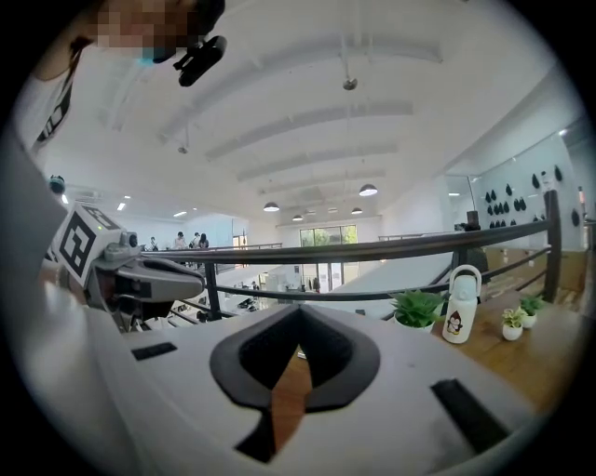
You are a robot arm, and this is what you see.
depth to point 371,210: 6.57 metres
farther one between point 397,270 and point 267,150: Point 267,150
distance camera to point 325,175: 5.04 metres
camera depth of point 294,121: 2.78 metres
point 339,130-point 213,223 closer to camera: Point 339,130
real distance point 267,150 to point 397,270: 4.29 metres
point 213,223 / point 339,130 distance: 6.50 metres
